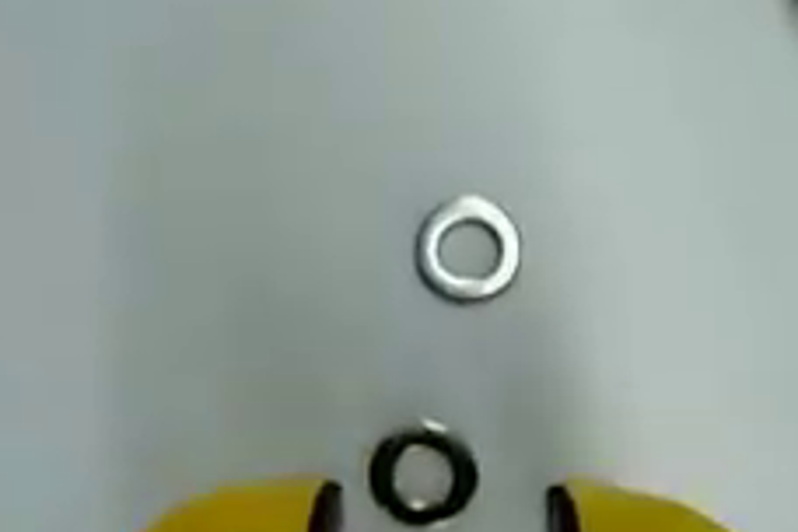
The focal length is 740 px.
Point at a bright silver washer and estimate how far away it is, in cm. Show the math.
Position in the image: (470, 246)
Edge pixels: (469, 194), (469, 302)
Apparent size = 302 - 194 = 108 px
Actual size ≈ 2.0 cm
Distance = focal length × actual size / apparent size = 740 × 2.0 / 108 = 13.7 cm
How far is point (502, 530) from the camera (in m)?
0.122
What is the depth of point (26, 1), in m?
0.159
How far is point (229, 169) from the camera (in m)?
0.144
